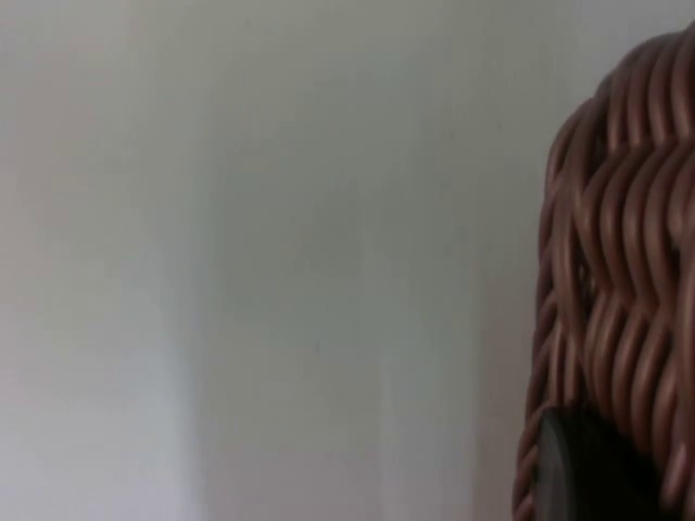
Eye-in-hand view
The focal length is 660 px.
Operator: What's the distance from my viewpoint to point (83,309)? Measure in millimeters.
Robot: Roughly 157 mm.
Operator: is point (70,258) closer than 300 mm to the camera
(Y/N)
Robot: Y.
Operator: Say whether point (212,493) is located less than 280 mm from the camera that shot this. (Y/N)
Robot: Y.
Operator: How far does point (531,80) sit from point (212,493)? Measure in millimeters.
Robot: Roughly 148 mm.
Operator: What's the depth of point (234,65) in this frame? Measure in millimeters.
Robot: Roughly 165 mm.
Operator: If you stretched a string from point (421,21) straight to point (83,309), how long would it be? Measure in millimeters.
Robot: Roughly 116 mm.
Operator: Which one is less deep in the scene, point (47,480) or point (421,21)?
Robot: Point (47,480).
